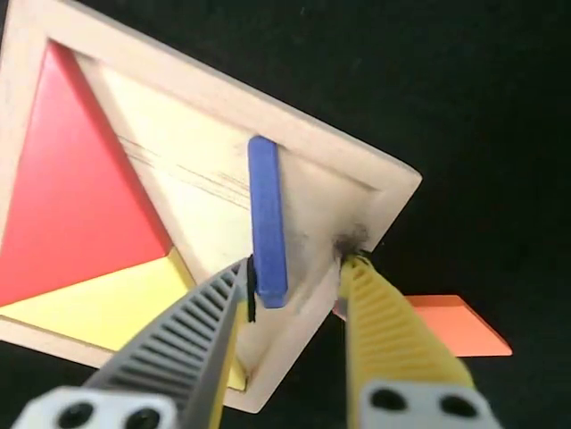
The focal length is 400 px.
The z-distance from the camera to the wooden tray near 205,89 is 11.1 centimeters.
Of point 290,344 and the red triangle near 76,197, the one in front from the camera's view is the red triangle near 76,197.
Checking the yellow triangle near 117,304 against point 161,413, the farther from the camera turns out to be the yellow triangle near 117,304.
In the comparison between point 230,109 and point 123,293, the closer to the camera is point 230,109.
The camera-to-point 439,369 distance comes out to 8.2 centimeters.
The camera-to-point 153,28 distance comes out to 10.9 centimeters.
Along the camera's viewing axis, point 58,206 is 12.7 centimeters out.
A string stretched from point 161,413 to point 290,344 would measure 8.8 centimeters.
